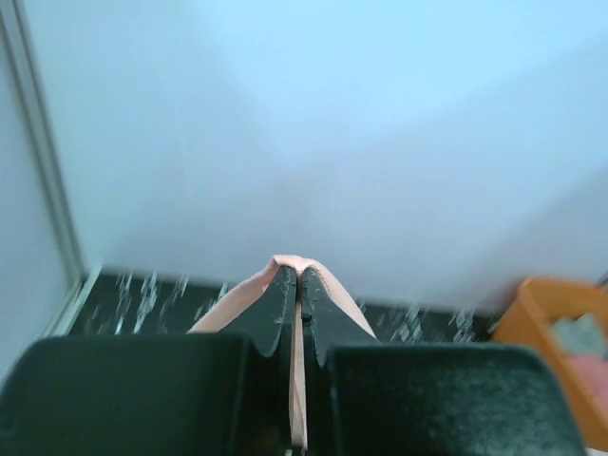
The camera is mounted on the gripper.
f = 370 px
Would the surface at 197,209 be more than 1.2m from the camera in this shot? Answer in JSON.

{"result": false}

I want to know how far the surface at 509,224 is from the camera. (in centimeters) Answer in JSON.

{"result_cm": 75.2}

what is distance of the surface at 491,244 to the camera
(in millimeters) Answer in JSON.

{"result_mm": 788}

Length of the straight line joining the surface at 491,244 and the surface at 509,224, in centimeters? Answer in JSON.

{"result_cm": 5.8}

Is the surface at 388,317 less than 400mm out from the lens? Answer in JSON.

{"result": false}

